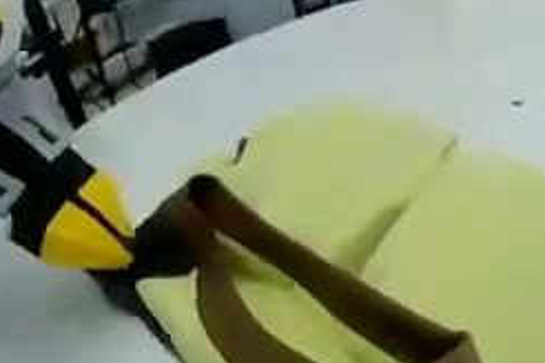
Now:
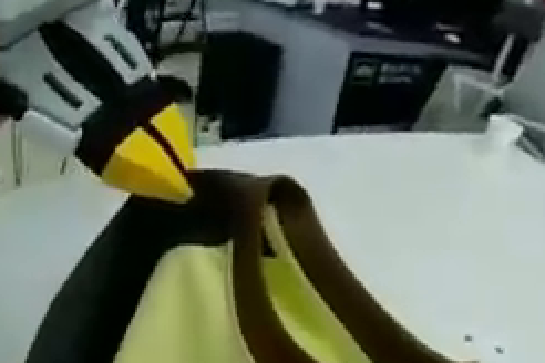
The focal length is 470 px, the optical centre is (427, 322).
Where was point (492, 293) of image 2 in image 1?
[526, 66]
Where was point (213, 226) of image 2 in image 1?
moved
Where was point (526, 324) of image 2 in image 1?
out of view
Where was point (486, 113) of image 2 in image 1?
out of view
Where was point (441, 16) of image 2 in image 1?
out of view
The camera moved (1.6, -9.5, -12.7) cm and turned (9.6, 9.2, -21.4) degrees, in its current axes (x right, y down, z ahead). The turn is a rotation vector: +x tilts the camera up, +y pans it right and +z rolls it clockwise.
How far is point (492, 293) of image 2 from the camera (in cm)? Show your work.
Same point in image 1: (526, 66)
Lens distortion: too large to triangulate
Depth ~ 54.2 cm
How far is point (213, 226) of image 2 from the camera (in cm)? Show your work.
Same point in image 1: it moved, so can't triangulate
Depth ~ 19.9 cm
